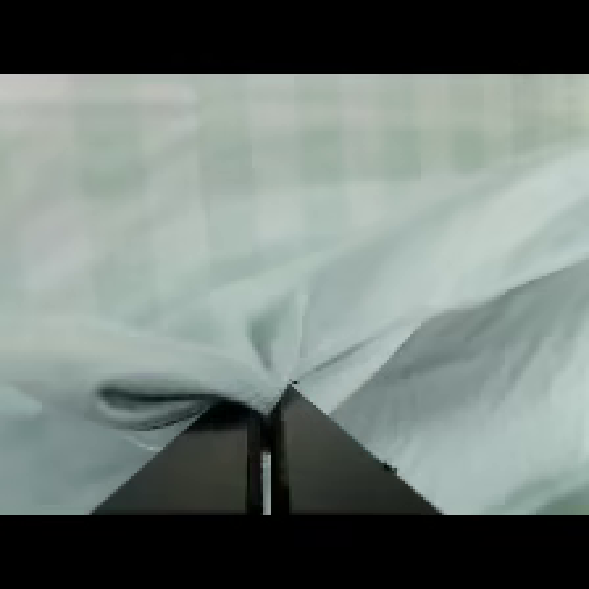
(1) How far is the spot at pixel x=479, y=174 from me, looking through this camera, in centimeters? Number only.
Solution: 54.4
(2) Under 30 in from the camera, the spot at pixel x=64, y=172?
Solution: Yes
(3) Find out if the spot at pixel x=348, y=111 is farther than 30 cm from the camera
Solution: Yes
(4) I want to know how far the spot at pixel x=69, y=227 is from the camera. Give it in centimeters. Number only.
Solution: 36.9
